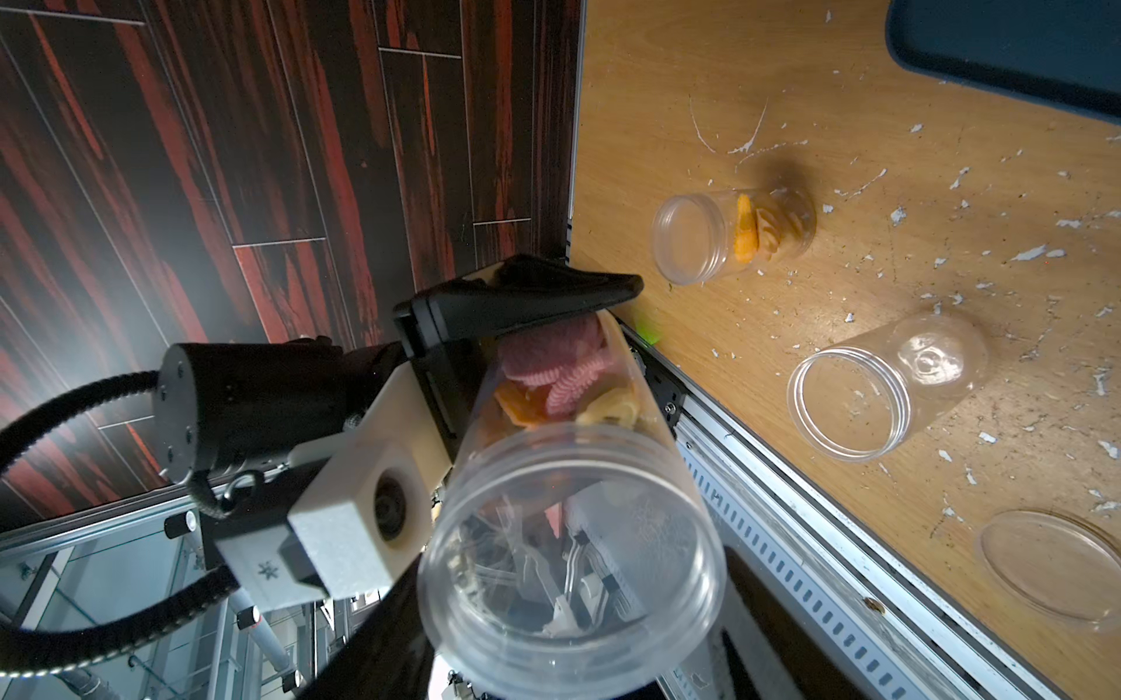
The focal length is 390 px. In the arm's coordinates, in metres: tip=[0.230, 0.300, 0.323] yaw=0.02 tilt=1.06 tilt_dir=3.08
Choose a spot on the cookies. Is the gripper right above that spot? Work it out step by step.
Cookies: pixel (557, 374)
Where the gripper would land: (570, 570)
Gap right in the picture ≈ -0.053 m
Gap up in the picture ≈ 0.021 m
Picture right, in the arm's axes = (cos(yaw), sin(yaw)) = (cos(0.02), sin(0.02)) = (1.000, 0.020)
Picture up, in the arm's axes = (-sin(yaw), cos(yaw)) = (-0.020, 1.000)
Move = gap right × picture right + gap up × picture up = -0.053 × (1.000, 0.020) + 0.021 × (-0.020, 1.000) = (-0.053, 0.020) m
New position = tip + move = (0.230, 0.300) + (-0.053, 0.020) = (0.177, 0.320) m
Distance to move = √((-0.053)² + 0.020²) = 0.057 m
Lined up (within 0.02 m)? 0.057 ≥ 0.02, so no
